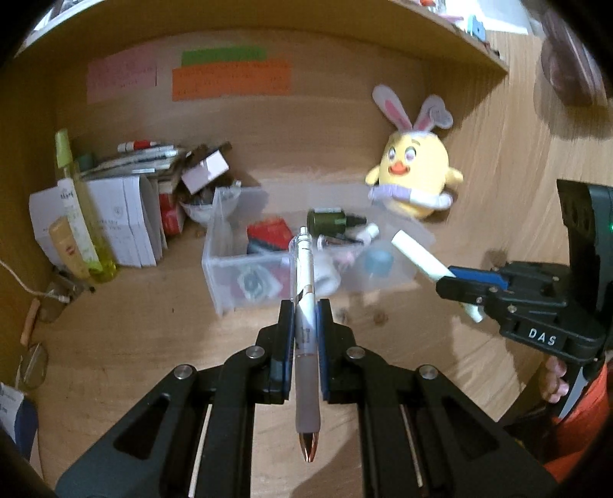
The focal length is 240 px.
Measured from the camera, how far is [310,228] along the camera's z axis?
35.4cm

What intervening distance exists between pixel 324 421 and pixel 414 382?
13.4 centimetres

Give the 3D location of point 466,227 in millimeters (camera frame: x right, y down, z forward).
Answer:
(326, -42, 399)

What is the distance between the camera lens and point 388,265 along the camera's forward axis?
0.854 ft

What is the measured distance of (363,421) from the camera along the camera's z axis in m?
0.05

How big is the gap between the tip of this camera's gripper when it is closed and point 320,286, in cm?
12.4

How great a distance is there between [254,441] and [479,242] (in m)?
0.48

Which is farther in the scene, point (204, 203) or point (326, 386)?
point (204, 203)

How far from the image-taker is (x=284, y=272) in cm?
22.4

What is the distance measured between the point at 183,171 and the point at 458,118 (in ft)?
1.72

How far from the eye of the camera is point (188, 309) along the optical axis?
236 mm

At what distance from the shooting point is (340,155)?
1.506ft

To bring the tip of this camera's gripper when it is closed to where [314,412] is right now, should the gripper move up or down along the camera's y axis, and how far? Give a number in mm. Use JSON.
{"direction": "down", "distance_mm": 35}

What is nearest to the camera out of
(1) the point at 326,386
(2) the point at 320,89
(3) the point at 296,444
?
(1) the point at 326,386

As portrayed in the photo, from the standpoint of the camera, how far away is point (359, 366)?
0.07 meters

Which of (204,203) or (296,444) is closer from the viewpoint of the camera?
(296,444)

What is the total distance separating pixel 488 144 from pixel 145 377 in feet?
1.96

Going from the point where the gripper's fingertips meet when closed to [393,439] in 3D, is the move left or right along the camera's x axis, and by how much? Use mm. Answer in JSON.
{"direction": "right", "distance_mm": 22}

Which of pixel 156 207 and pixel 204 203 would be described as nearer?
pixel 156 207

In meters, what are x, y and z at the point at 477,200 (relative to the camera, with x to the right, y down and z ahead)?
(0.331, -0.093, 0.362)

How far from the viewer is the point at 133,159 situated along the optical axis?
24.7 centimetres

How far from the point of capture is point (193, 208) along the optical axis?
32.5cm

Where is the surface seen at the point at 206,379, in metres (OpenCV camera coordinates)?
(-0.035, 0.046, 0.068)

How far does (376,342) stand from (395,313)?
0.05 meters

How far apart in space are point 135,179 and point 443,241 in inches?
19.54

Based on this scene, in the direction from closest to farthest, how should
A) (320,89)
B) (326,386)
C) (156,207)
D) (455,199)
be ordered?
(326,386) < (156,207) < (320,89) < (455,199)

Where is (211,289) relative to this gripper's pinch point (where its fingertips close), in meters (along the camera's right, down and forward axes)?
(-0.090, 0.004, 0.077)
